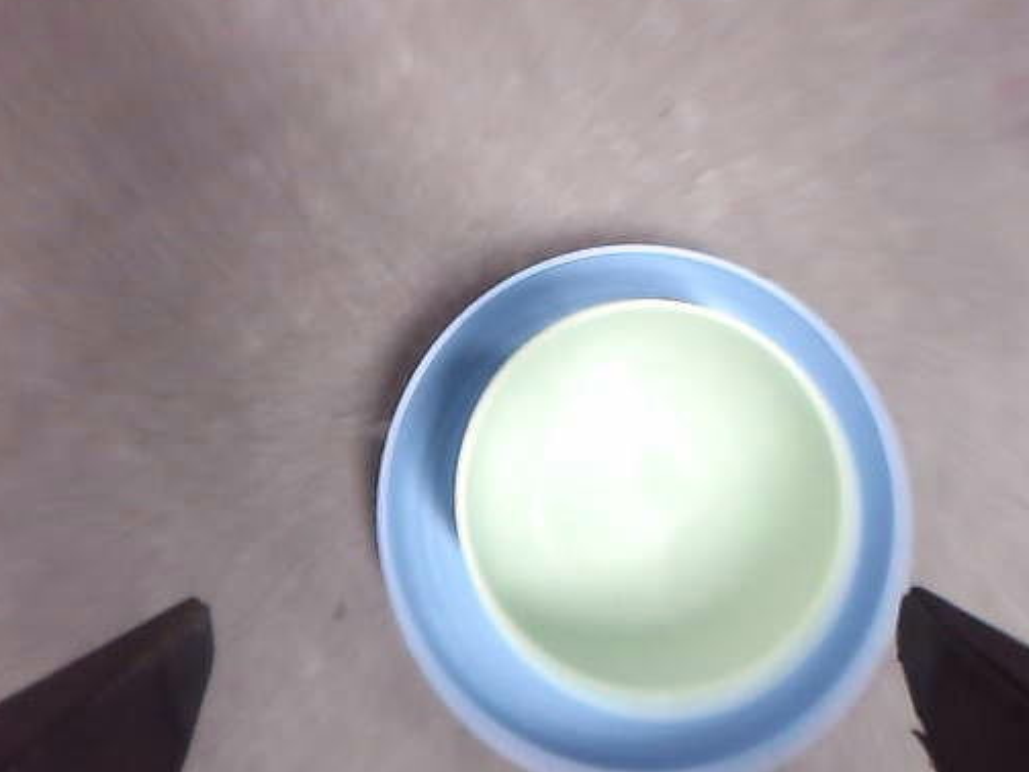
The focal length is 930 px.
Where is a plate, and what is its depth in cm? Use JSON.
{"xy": [426, 521], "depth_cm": 34.2}
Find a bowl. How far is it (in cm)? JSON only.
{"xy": [651, 498], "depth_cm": 36.2}
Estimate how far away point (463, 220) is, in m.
0.377
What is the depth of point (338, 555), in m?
0.345
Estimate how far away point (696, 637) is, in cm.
33.0
